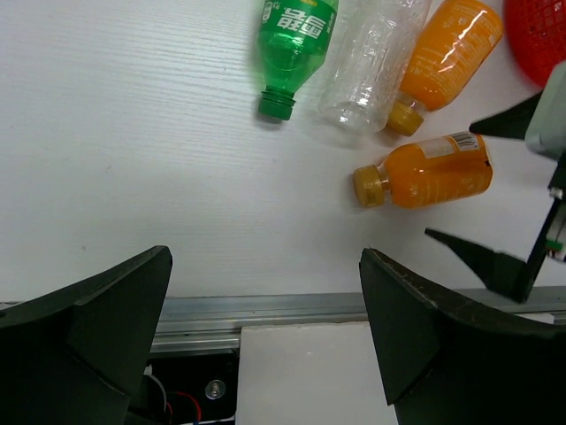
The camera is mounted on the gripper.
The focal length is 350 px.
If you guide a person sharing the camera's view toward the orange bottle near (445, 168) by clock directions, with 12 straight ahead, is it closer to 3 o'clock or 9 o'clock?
3 o'clock
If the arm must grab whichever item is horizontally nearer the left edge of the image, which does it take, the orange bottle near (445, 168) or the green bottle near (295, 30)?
the green bottle
